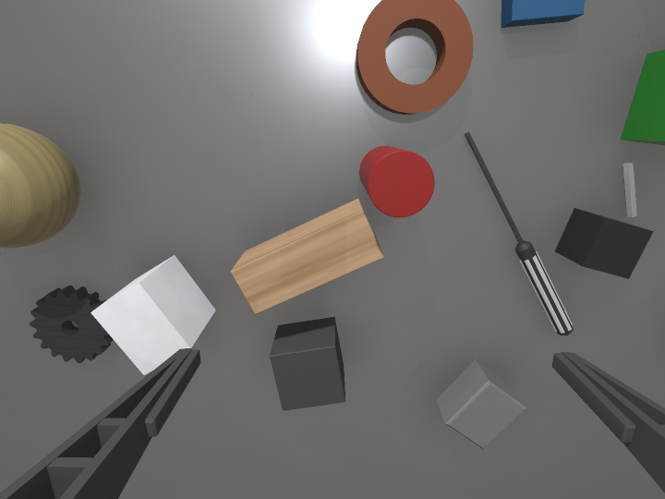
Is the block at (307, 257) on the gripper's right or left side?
left
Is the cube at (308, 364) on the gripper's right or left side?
left
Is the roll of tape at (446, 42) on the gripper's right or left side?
right
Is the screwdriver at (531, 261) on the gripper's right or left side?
right
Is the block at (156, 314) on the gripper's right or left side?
left
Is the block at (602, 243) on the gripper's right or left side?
right
